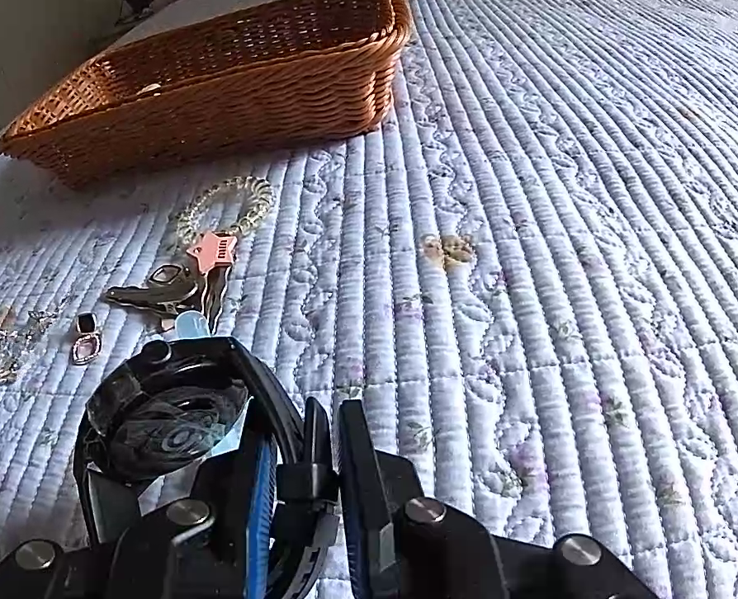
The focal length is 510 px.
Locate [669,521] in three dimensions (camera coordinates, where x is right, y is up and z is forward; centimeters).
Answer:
(8.7, -6.3, 11.6)

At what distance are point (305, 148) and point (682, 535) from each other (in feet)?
0.888

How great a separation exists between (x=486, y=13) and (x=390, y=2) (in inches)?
9.36

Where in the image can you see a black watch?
(177, 427)

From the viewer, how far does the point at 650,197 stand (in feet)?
0.711

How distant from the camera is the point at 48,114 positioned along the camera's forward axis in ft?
1.045

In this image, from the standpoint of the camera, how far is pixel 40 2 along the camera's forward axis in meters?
1.254

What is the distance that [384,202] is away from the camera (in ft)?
0.789

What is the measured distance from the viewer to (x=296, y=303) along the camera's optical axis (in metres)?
0.202

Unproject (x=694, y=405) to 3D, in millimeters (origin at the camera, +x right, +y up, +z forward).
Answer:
(108, -35, 139)

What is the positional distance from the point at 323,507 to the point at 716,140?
29.4 centimetres

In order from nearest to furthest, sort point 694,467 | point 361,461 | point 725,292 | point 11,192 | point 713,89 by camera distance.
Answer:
point 361,461 → point 694,467 → point 725,292 → point 713,89 → point 11,192

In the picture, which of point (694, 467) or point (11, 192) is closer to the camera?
point (694, 467)

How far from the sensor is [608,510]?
124mm

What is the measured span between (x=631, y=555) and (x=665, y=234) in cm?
14.1

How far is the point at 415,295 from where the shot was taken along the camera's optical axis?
0.192 metres

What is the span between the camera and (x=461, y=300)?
0.187 metres
